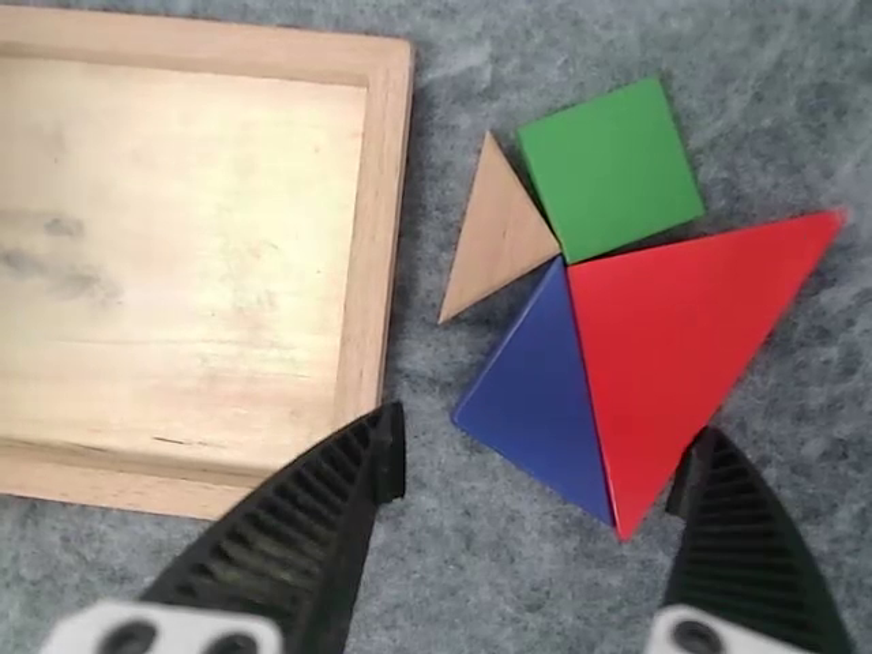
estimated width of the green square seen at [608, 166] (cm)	3.6
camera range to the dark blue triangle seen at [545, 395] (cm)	14.9
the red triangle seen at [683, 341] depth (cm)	14.8
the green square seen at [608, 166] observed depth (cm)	14.8
